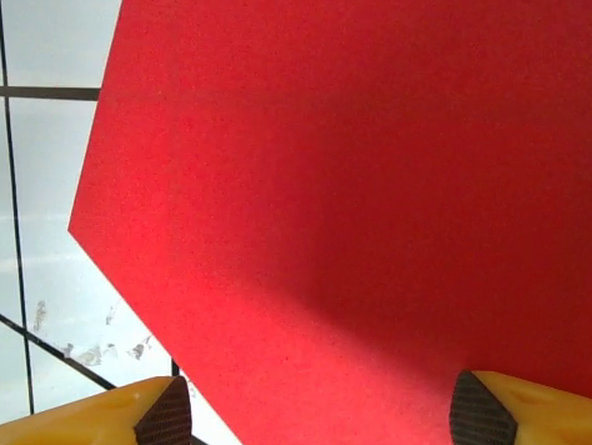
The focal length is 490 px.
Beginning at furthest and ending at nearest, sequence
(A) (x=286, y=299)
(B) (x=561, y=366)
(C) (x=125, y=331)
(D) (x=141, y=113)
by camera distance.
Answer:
(C) (x=125, y=331) > (D) (x=141, y=113) > (A) (x=286, y=299) > (B) (x=561, y=366)

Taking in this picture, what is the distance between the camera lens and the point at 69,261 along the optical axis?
0.180 m

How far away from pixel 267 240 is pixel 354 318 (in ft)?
0.091

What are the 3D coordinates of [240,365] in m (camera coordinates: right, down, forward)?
(-0.015, 0.038, 0.131)

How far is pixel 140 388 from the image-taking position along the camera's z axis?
8.4 cm

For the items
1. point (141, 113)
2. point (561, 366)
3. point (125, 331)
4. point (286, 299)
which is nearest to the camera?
point (561, 366)

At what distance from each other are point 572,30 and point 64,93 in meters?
0.151

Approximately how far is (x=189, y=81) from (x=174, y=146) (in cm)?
1.8

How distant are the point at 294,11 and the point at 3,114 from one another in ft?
0.480

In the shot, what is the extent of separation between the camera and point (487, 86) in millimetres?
81

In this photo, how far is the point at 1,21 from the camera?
18.5 cm

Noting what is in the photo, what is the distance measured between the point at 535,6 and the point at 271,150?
0.197ft

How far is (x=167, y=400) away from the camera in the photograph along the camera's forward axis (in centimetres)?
8.3

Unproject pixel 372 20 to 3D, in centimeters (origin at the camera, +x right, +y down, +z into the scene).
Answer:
(1.5, -3.8, 9.2)

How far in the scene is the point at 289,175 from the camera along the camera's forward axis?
0.111m

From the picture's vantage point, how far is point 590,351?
78 mm

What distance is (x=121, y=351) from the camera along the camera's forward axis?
0.167 metres

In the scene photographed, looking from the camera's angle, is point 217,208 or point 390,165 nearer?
point 390,165

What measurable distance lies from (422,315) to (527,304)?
0.066ft

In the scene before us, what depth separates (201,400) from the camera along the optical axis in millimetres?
144

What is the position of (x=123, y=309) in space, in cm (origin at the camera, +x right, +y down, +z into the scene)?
(-5.6, 2.8, 16.3)

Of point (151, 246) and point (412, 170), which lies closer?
point (412, 170)
